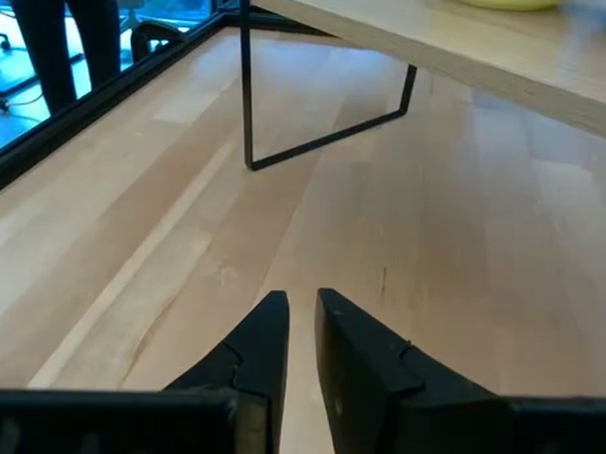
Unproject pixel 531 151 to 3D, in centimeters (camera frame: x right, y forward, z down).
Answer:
(21.8, 43.2, -7.3)

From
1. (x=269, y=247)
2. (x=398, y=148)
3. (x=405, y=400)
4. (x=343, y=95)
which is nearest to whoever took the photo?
(x=405, y=400)

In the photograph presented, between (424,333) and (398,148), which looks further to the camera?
(398,148)

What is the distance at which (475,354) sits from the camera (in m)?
0.253

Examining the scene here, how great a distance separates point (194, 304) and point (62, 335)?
8.0cm

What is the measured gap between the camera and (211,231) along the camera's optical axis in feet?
1.039

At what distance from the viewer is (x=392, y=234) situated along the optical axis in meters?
0.327

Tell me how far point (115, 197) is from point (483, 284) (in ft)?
0.933

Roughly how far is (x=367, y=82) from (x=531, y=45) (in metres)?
0.352

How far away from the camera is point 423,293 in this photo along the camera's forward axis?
0.286 m

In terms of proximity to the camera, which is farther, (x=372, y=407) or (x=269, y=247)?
(x=269, y=247)

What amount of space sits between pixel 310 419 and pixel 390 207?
0.619ft

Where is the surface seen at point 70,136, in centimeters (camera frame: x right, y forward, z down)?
(-23.3, 40.9, -9.1)

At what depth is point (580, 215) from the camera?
0.359m

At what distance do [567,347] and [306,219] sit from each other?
0.184 m

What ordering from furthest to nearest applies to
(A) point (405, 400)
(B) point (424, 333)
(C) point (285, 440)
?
1. (B) point (424, 333)
2. (C) point (285, 440)
3. (A) point (405, 400)

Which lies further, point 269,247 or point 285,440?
point 269,247

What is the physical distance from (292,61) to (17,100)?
8.599 ft

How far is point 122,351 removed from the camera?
236mm

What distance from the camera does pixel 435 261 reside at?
308mm

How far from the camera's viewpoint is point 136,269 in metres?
0.283

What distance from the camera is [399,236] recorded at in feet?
1.071

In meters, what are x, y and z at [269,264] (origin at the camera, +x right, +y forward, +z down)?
(-0.024, 0.296, 0.026)
